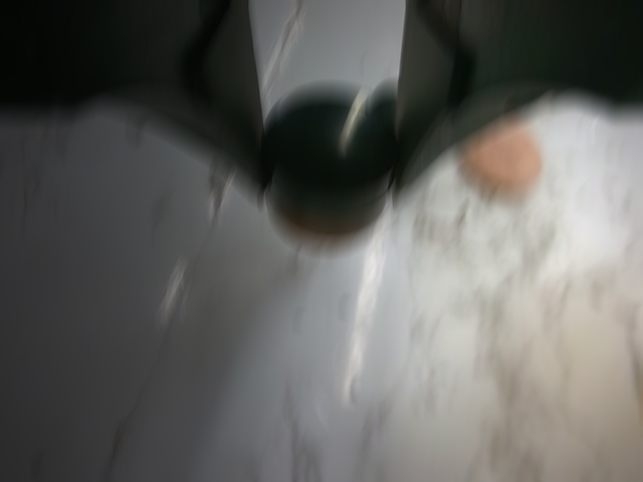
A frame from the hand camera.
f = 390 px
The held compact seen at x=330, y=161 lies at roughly 12.3 centimeters from the camera.
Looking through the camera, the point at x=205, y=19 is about 7.1 centimeters away.
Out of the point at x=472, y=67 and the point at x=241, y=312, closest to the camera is the point at x=472, y=67.
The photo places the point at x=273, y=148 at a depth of 12.4 centimeters.
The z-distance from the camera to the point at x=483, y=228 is 23.1 centimeters.
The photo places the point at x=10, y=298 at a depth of 16.0 centimeters.
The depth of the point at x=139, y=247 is 18.0 centimeters.
